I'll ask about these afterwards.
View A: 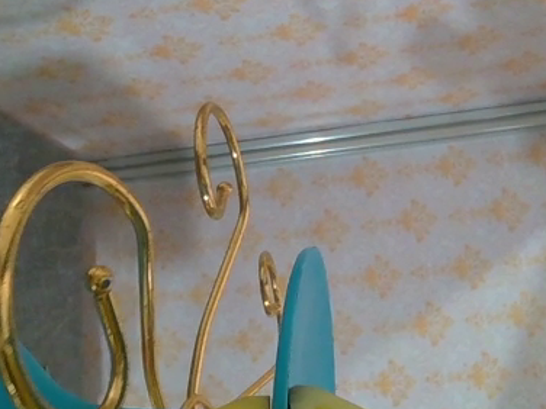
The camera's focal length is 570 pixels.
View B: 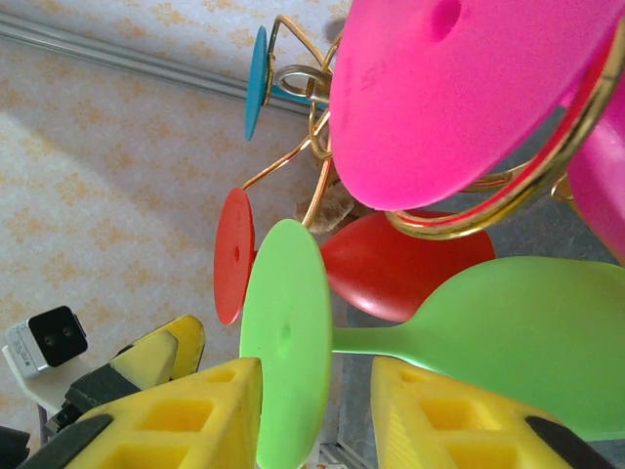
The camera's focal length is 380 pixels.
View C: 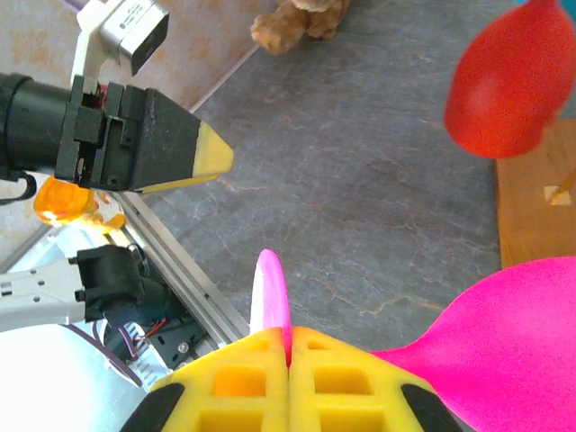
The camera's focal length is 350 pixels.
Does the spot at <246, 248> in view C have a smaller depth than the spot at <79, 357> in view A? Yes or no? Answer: Yes
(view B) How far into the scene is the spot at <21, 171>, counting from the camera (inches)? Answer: 25.3
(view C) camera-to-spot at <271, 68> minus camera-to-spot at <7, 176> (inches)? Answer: 17.4
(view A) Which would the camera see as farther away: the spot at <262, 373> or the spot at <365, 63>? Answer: spot at <262, 373>
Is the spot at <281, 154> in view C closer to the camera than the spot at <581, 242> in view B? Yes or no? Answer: No
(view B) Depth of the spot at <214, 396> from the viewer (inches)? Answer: 2.8
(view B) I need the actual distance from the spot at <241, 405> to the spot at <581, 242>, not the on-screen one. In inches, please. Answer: 16.0
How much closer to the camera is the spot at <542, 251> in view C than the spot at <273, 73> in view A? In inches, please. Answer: 9.8
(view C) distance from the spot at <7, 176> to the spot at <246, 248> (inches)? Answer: 13.3
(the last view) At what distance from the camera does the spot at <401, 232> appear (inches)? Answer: 18.3
